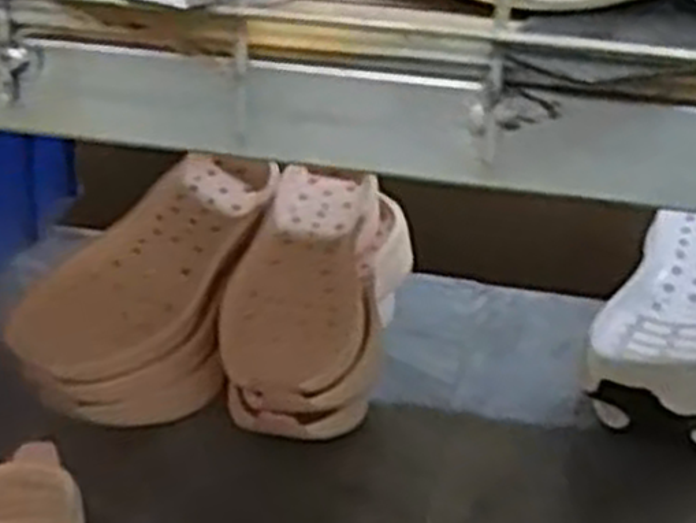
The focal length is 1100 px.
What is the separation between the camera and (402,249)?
0.94 m

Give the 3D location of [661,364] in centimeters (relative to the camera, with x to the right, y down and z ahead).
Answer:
(22.7, 7.3, 80.8)

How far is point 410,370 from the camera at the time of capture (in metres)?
0.89

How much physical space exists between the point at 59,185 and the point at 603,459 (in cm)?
63.8

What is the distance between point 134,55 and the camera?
11.71 inches

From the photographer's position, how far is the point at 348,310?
79.0cm

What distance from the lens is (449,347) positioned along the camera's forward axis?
916 millimetres

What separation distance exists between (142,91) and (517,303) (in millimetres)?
730

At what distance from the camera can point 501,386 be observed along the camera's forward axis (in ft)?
2.87

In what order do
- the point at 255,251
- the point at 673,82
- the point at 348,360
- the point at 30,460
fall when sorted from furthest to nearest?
the point at 255,251
the point at 348,360
the point at 30,460
the point at 673,82

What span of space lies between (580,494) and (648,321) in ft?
0.59

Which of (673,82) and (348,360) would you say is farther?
(348,360)

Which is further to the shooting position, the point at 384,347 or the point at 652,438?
the point at 384,347

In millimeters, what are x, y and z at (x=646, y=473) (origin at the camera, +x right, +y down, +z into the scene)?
(198, 139, 751)

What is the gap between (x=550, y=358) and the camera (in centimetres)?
90.0

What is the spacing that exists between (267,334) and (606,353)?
24.6cm

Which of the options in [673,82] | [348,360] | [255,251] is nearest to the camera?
[673,82]

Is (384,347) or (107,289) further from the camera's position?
(384,347)

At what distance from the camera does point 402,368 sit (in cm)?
88.8

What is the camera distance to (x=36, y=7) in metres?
0.29

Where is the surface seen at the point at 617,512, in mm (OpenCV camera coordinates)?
(172, 158, 723)

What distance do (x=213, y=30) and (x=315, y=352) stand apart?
0.49m

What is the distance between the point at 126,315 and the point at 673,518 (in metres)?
0.39
